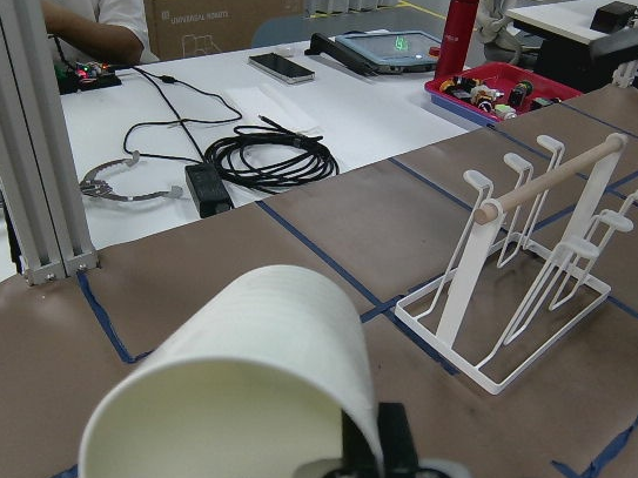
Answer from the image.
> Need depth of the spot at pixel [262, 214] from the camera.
I'd estimate 27.3 in.
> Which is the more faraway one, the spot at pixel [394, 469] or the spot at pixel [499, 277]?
The spot at pixel [499, 277] is the farther one.
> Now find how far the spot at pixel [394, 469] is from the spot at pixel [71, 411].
Just about 15.9 in.
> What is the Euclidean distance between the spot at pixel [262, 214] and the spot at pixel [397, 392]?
Roughly 11.8 in.
